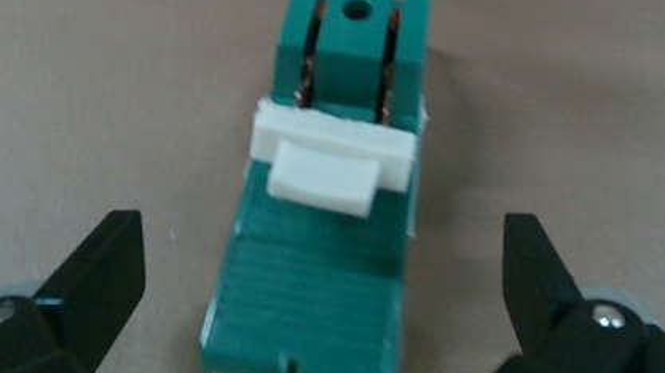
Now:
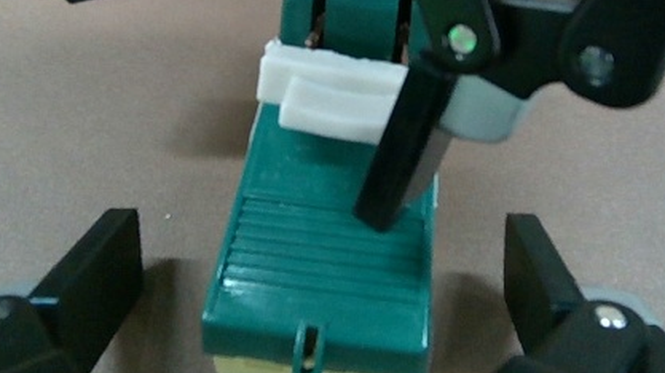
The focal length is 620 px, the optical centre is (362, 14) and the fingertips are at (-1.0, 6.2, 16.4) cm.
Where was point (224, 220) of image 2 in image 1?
[223, 236]
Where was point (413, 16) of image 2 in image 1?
[396, 62]
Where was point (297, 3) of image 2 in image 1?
[290, 48]
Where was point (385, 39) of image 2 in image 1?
[370, 84]
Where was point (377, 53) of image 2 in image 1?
[363, 100]
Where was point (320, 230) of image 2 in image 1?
[303, 269]
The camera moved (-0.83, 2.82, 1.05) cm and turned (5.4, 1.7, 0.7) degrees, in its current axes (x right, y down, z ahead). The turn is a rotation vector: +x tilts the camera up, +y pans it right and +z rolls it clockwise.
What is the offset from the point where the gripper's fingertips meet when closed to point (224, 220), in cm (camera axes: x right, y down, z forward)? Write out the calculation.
In image 1: (223, 236)
Lens distortion: small
Corrected for the turn = (223, 236) rotated by (-5.4, -1.7, -0.7) degrees = (201, 308)
Disparity in y = 308 − 220 = 88 px
Pixels from centre = 308 − 14 = 294 px
Depth = (focal length × move down − pixels from centre × move ahead) / disparity = (620 × 2.82 − 294 × 1.05) / 88 = (1748.4 − 308.7) / 88 = 1439.7 / 88 = 16.4 cm
Right of the camera = (x − centre x) × depth / focal length = (224 − 362) × 16.4 / 620 = -3.7 cm
Down from the camera = (y − centre y) × depth / focal length = (220 − 14) × 16.4 / 620 = 5.4 cm
From the fingertips = (right, down, depth) − fingertips = (-3.7, 5.4, 16.4) − (-1.0, 6.2, 16.4) = (-2.7, -0.8, 0.0) cm
Between the fingers? maybe
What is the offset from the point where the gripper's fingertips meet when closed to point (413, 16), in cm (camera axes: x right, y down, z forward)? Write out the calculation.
In image 1: (396, 62)
Lens distortion: small
Corrected for the turn = (396, 62) rotated by (-5.4, -1.7, -0.7) degrees = (379, 121)
Disparity in y = 121 − 16 = 105 px
Pixels from centre = 121 − 14 = 107 px
Depth = (focal length × move down − pixels from centre × move ahead) / disparity = (620 × 2.82 − 107 × 1.05) / 105 = (1748.4 − 112.35) / 105 = 1636.05 / 105 = 15.6 cm
Right of the camera = (x − centre x) × depth / focal length = (413 − 362) × 15.6 / 620 = 1.3 cm
Down from the camera = (y − centre y) × depth / focal length = (16 − 14) × 15.6 / 620 = 0.1 cm
From the fingertips = (right, down, depth) − fingertips = (1.3, 0.1, 15.6) − (-1.0, 6.2, 16.4) = (2.3, -6.1, -0.8) cm
Between the fingers? no
